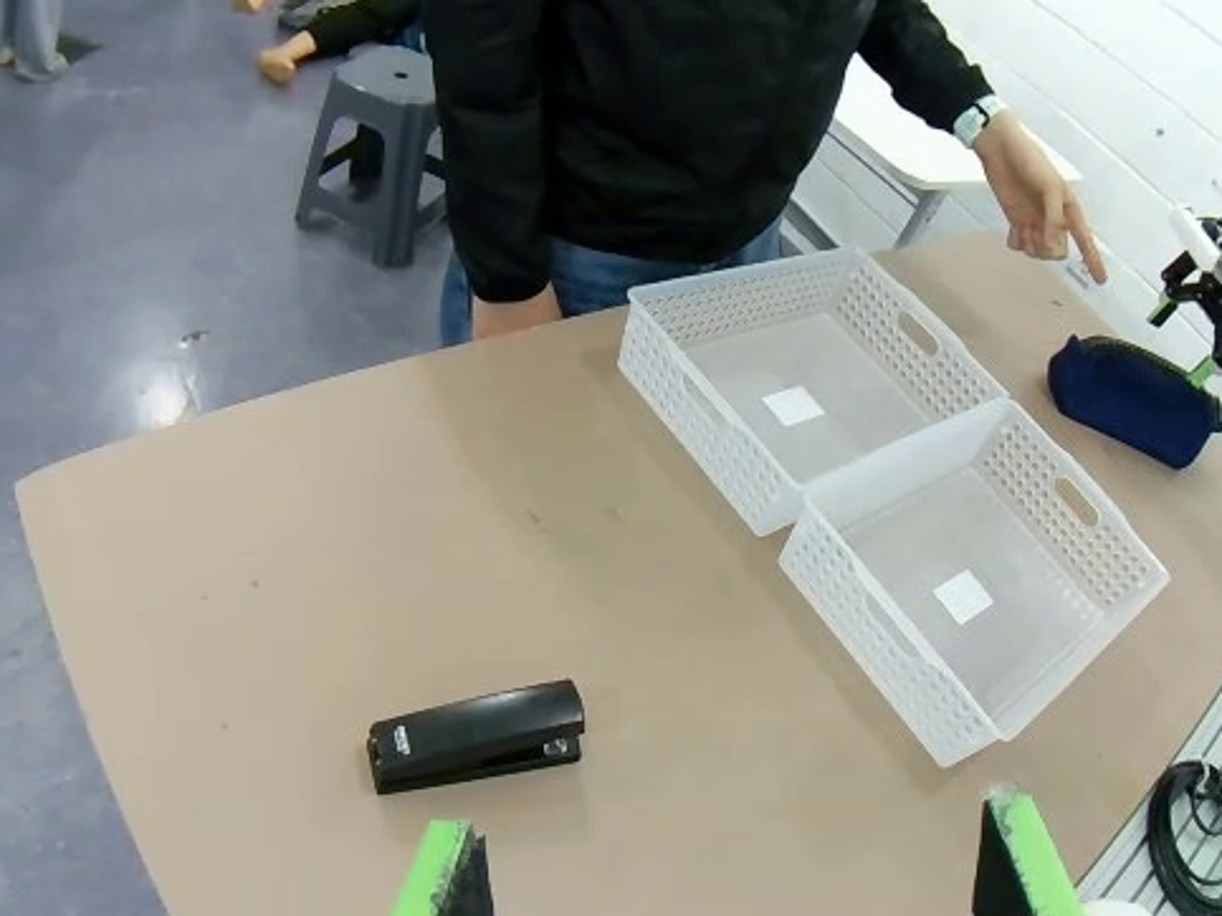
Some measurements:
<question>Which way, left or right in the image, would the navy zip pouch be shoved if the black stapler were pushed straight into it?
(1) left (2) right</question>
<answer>2</answer>
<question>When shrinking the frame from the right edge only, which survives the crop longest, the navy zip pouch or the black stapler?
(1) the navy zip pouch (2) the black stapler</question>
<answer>2</answer>
